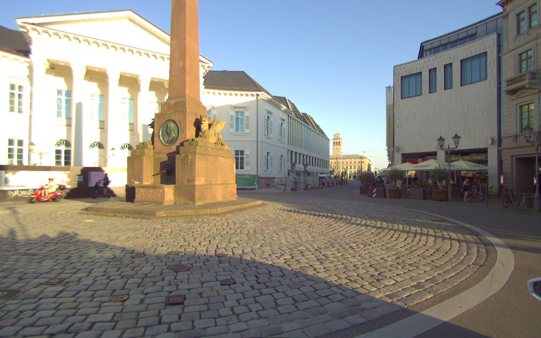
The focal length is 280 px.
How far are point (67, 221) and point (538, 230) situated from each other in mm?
13045

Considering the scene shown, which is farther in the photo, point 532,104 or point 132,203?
point 532,104

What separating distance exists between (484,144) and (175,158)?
2762cm

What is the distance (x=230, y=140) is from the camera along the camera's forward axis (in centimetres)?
3862

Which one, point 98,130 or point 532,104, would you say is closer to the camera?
point 532,104

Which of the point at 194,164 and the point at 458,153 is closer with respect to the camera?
the point at 194,164

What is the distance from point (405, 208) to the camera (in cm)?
1284

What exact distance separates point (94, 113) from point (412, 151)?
121 feet

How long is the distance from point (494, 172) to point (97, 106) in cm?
4075

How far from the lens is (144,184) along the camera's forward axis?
10.5 metres

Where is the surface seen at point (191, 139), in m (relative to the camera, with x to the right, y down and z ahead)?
(-3.09, -1.15, 10.53)

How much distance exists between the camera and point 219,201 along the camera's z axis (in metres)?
10.5

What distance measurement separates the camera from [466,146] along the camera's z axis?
2734 centimetres

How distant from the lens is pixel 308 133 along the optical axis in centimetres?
6565

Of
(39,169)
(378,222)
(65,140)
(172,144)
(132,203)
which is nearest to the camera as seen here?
(378,222)

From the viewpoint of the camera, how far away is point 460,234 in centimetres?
721

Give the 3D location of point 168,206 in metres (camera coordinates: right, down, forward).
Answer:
(-3.41, 1.10, 9.06)

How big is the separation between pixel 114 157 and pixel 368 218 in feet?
90.9

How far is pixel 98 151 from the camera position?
3128cm

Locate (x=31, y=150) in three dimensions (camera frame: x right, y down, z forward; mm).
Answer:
(-21950, -1788, 25231)

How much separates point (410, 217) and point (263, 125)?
105 feet

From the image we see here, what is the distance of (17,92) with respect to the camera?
30.8 metres

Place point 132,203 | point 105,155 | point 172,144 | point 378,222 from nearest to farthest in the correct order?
point 378,222, point 132,203, point 172,144, point 105,155
